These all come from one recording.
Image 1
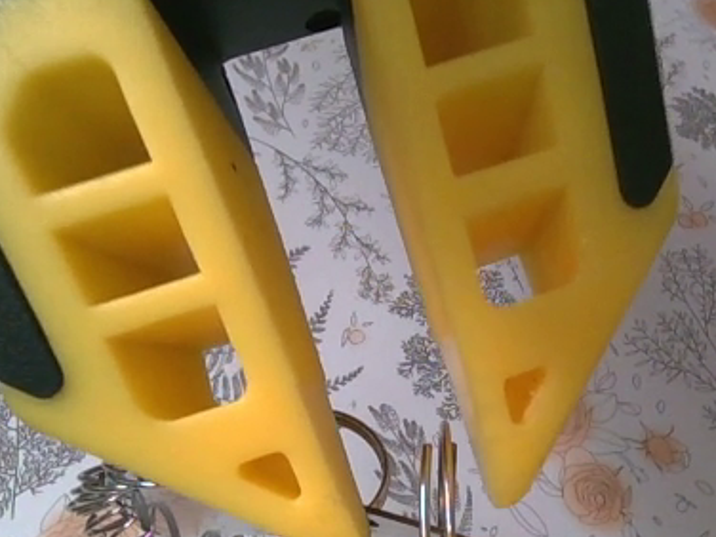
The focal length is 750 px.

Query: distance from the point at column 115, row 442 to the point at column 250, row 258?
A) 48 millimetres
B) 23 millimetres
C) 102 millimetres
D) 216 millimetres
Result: B
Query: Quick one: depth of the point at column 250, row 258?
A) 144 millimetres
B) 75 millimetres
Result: B
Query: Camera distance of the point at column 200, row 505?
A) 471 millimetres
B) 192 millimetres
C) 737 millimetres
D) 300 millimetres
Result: D
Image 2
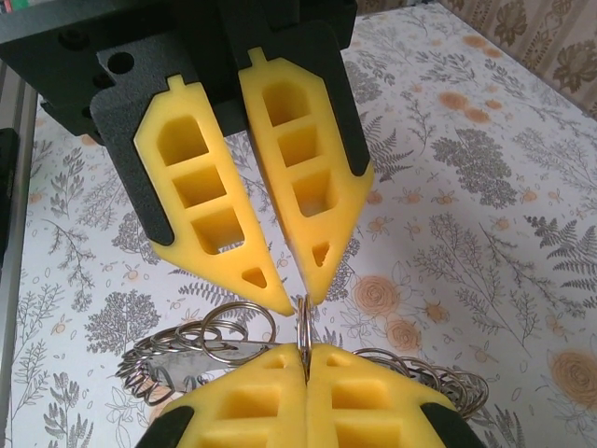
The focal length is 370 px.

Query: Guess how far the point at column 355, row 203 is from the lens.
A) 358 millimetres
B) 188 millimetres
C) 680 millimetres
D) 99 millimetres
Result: D
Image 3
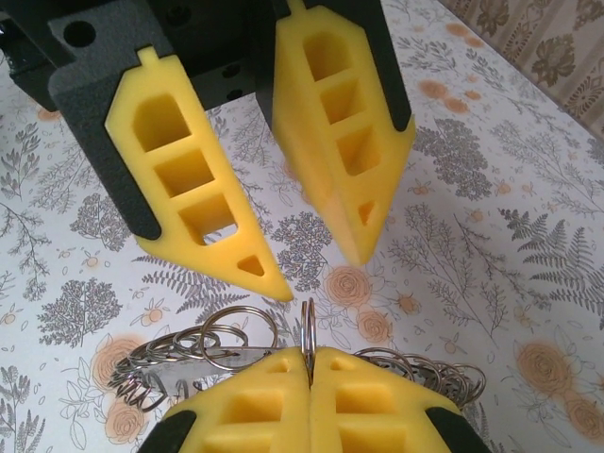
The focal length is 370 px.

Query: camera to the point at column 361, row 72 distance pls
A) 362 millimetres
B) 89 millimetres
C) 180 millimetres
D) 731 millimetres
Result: B
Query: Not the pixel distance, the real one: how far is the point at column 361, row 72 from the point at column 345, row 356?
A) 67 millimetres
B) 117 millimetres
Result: A
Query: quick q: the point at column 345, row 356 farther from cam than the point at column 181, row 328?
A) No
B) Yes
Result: A
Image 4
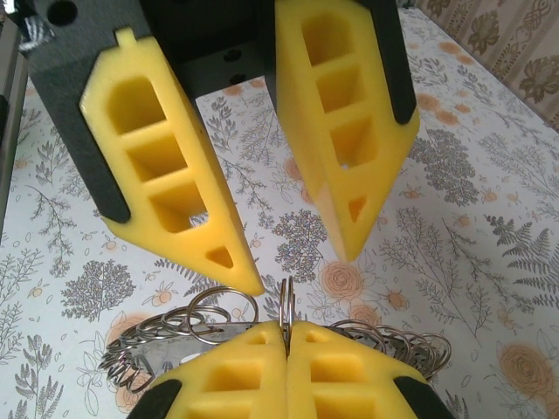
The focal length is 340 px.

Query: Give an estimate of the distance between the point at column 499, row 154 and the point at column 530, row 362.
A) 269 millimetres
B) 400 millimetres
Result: A
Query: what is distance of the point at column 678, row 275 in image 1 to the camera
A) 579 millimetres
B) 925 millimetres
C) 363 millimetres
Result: C
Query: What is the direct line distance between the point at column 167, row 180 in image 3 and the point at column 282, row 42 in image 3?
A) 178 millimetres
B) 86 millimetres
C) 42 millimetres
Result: C
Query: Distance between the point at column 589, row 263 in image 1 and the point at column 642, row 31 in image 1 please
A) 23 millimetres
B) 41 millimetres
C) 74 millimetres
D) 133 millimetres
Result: A
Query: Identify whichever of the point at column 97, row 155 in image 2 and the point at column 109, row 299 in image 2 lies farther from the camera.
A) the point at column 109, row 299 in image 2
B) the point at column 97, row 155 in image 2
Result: B
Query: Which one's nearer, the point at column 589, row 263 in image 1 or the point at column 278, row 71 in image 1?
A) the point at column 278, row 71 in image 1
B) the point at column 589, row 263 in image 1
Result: B
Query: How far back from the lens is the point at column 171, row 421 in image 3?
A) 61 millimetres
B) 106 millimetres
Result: A
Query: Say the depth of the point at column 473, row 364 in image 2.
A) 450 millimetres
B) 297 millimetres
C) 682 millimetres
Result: B
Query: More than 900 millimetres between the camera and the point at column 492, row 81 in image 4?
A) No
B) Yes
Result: A
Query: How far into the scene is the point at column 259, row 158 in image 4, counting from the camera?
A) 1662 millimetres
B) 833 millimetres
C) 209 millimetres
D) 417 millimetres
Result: D
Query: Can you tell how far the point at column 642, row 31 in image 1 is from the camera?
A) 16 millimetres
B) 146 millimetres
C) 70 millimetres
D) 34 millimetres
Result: C
